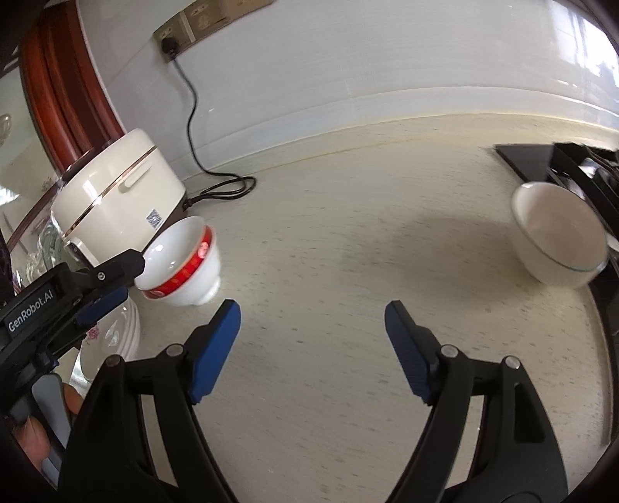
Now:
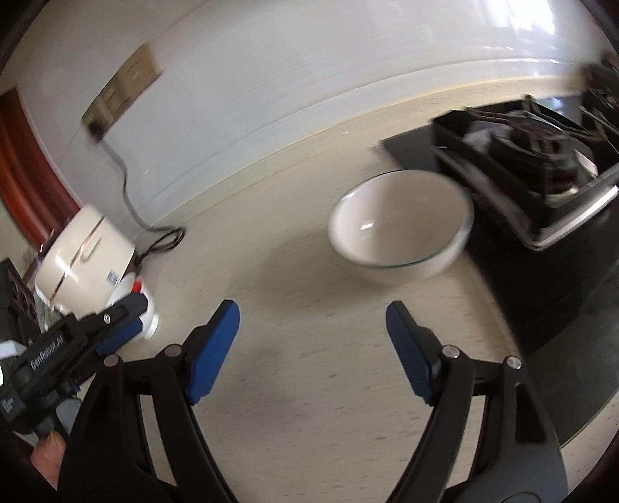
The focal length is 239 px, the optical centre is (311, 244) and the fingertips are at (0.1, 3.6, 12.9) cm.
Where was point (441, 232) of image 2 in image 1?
[582, 255]
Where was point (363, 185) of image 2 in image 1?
[526, 188]
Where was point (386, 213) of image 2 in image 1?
[536, 219]
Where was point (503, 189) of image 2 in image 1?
[614, 232]
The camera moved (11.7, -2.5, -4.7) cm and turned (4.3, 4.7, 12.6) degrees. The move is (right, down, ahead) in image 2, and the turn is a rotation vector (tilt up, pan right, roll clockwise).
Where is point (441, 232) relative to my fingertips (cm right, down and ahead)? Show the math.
Same point in image 1: (582, 255)
Lens distortion: too large to triangulate
Depth by eye ≈ 17.4 cm
Right of the camera ≈ 10.5 cm
Down from the camera ≈ -1.0 cm
From the fingertips = (right, down, depth) − fingertips = (10.5, -1.0, 17.4) − (0.1, 3.6, 12.9) = (10.4, -4.6, 4.5) cm
Would closing now pinch that exact spot? no
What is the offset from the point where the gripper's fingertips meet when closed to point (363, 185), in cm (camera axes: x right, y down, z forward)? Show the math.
Same point in image 1: (526, 188)
Lens distortion: too large to triangulate
Depth by eye ≈ 20.6 cm
Right of the camera ≈ 4.6 cm
Down from the camera ≈ -5.3 cm
From the fingertips = (right, down, depth) − fingertips = (4.6, -5.3, 20.6) − (0.1, 3.6, 12.9) = (4.5, -8.9, 7.7) cm
Would closing now pinch that exact spot? no
